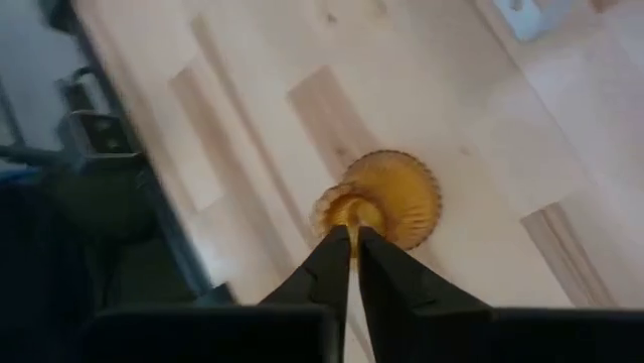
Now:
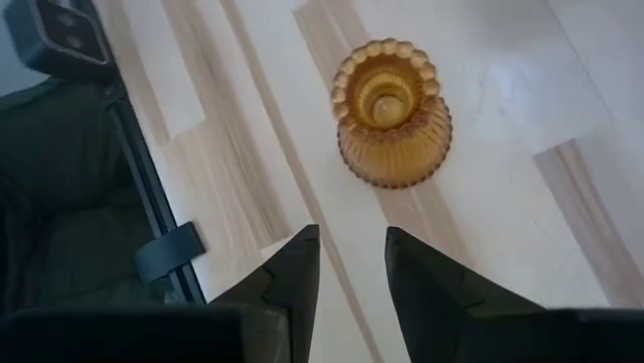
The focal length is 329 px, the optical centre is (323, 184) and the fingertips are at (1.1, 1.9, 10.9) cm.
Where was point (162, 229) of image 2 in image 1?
[204, 290]
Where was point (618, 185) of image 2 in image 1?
[604, 245]
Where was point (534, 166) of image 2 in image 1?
[523, 230]
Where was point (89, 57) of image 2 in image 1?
[123, 154]
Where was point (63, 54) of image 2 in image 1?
[104, 159]
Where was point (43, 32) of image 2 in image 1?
[90, 146]
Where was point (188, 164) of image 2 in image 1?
[216, 234]
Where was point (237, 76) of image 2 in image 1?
[246, 155]
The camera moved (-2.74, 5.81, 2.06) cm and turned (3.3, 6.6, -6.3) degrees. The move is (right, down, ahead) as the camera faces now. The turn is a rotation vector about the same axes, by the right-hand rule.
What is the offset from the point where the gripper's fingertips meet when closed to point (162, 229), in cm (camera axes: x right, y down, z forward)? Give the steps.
Match in image 1: (204, 290)
Lens distortion: small
With the camera's turn undone = (204, 290) rotated by (-3.3, -6.6, 6.3) degrees = (143, 301)
Shift in y = 301 - 229 = 72 px
Pixels from centre = 301 - 184 = 117 px
Depth = (focal length × move down - pixels from centre × move ahead) / shift = (329 × 5.81 - 117 × 2.06) / 72 = (1911.49 - 241.02) / 72 = 1670.47 / 72 = 23.2 cm
Right of the camera = (x - centre x) × depth / focal length = (162 - 323) × 23.2 / 329 = -11.4 cm
Down from the camera = (y - centre y) × depth / focal length = (229 - 184) × 23.2 / 329 = 3.2 cm
Offset = (right, down, depth) - fingertips = (-11.4, 3.2, 23.2) - (1.1, 1.9, 10.9) = (-12.5, 1.3, 12.3) cm
Between the fingers? no
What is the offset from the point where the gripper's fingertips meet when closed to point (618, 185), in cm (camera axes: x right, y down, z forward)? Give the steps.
Match in image 1: (604, 245)
Lens distortion: small
With the camera's turn undone = (604, 245) rotated by (-3.3, -6.6, 6.3) degrees = (539, 285)
Shift in y = 285 - 185 = 100 px
Pixels from centre = 285 - 184 = 101 px
Depth = (focal length × move down - pixels from centre × move ahead) / shift = (329 × 5.81 - 101 × 2.06) / 100 = (1911.49 - 208.06) / 100 = 1703.43 / 100 = 17.0 cm
Right of the camera ≈ 15.4 cm
Down from the camera ≈ 0.0 cm
Offset = (right, down, depth) - fingertips = (15.4, 0.0, 17.0) - (1.1, 1.9, 10.9) = (14.3, -1.9, 6.1) cm
Between the fingers? no
